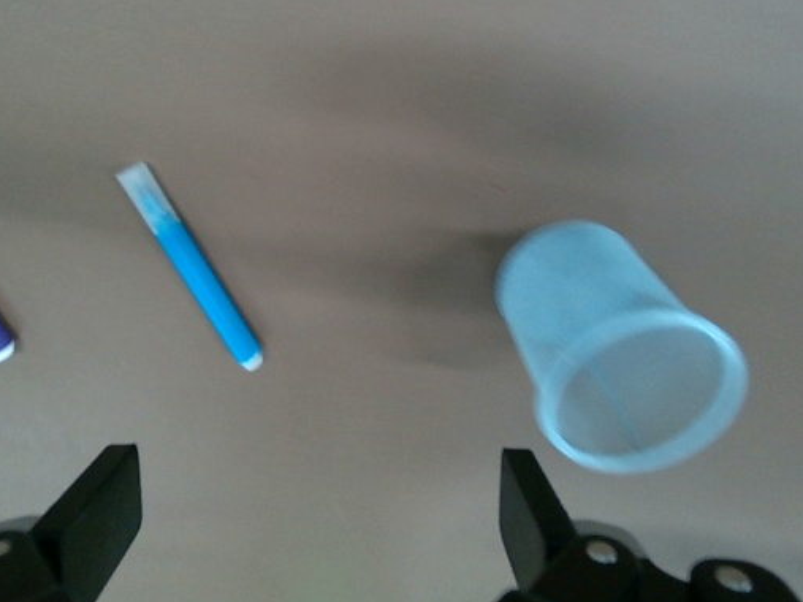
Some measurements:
[request] Cutting the photo along a vertical line between the marker at pixel column 137, row 178 and the pale blue cup at pixel column 583, row 284, which half, right or left, would the marker at pixel column 137, row 178 end up in?
[reply] Left.
[request] The arm nudges the marker at pixel column 137, row 178 directly toward the pale blue cup at pixel column 583, row 284. In which image direction does the marker at pixel column 137, row 178 move, left or right?
[reply] Right.
